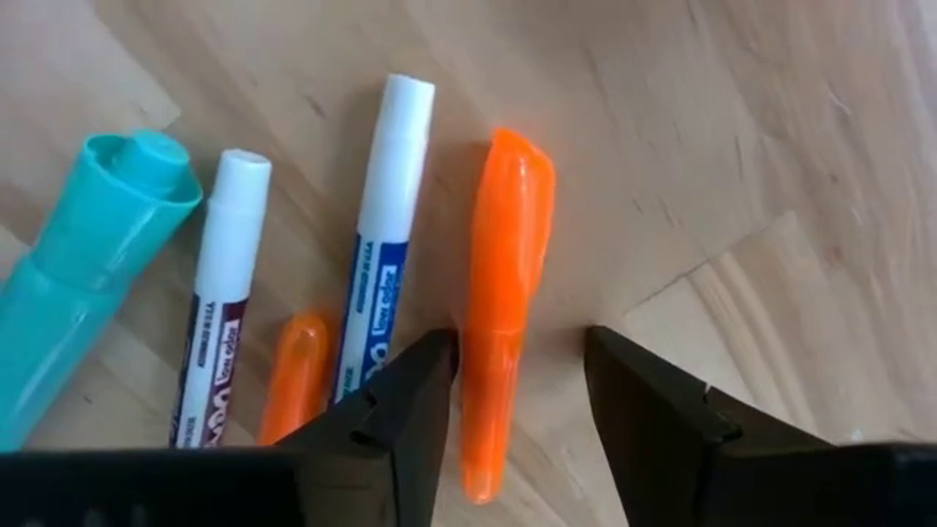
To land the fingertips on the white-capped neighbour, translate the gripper 2.7 cm left, 3.3 cm up and 1.2 cm back.
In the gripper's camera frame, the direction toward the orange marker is up.
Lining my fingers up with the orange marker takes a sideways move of 0.6 cm left.
